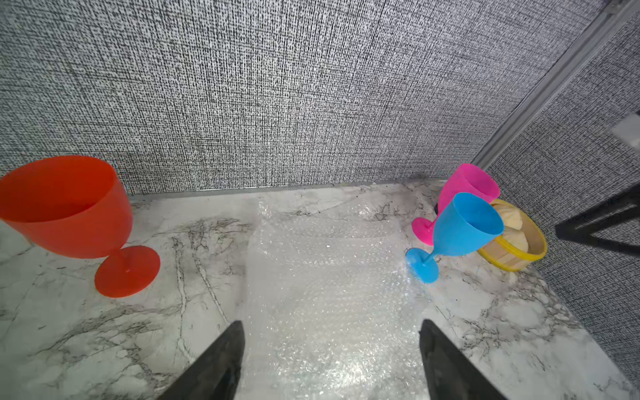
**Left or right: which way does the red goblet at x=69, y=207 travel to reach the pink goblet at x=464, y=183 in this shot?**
right

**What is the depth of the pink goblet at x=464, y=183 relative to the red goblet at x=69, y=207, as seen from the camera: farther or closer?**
farther

